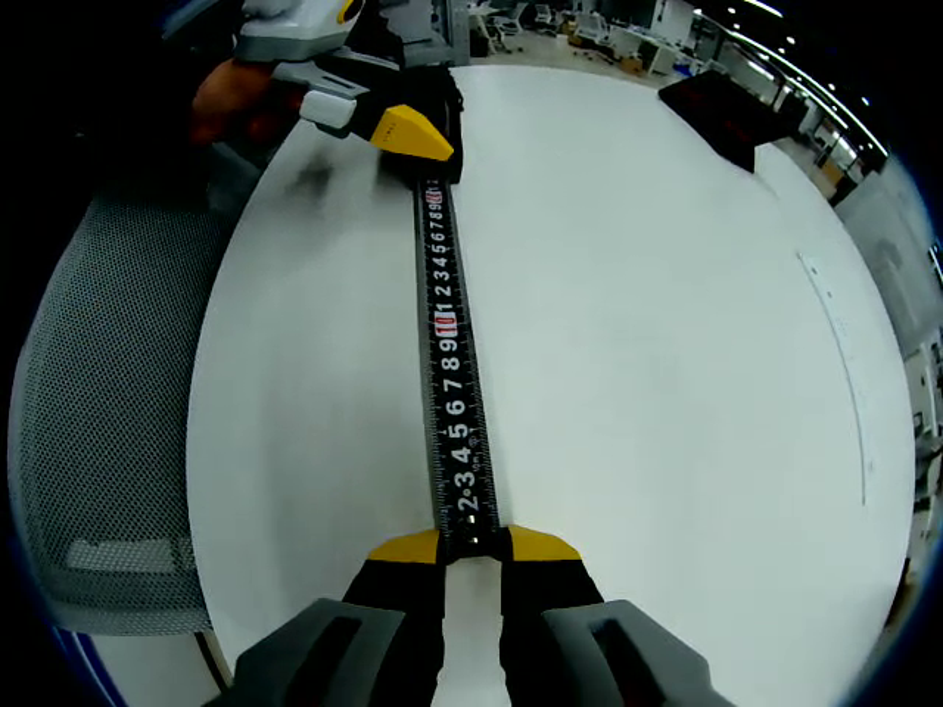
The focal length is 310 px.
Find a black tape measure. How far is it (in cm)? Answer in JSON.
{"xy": [457, 430], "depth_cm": 12.2}
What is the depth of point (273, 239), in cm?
18.6
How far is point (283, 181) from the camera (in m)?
0.214
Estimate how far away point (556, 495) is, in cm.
13.1
